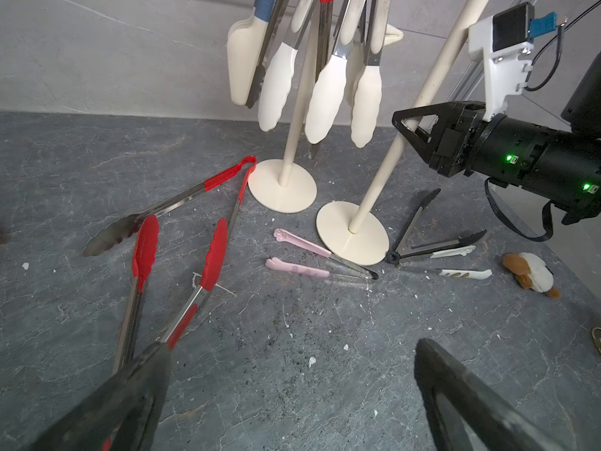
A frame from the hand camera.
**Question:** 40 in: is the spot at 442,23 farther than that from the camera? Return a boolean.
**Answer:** False

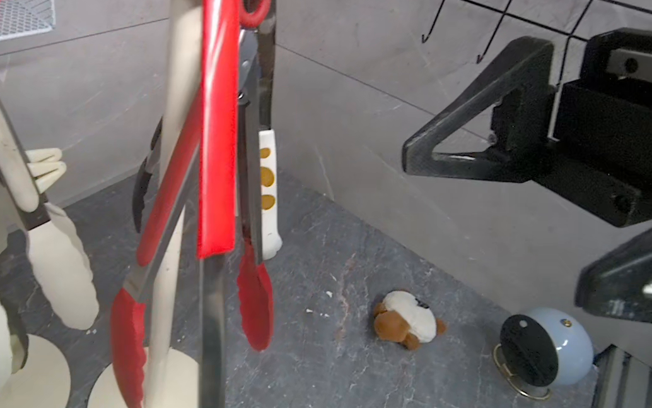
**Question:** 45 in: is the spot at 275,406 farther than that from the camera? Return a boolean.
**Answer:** False

